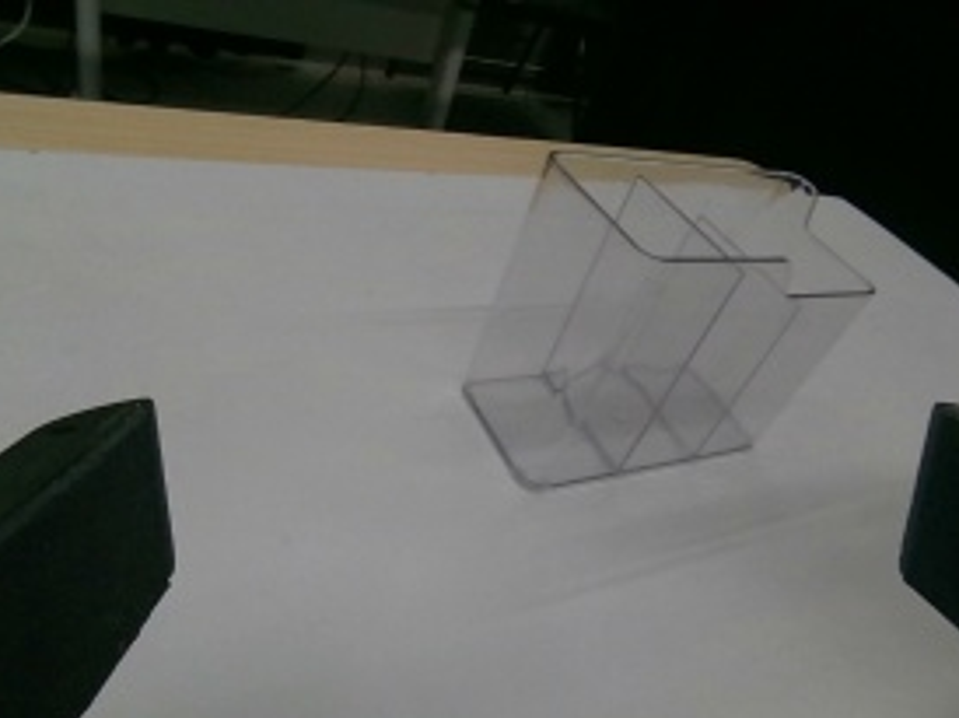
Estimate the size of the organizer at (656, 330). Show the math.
Physical size ≈ 12.7 cm
Edge pixels: (617, 476), (732, 163)
Apparent size = √((732 − 617)² + (476 − 163)²) = 333 px
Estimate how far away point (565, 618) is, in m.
0.241
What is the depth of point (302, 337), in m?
0.303
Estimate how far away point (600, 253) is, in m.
0.223
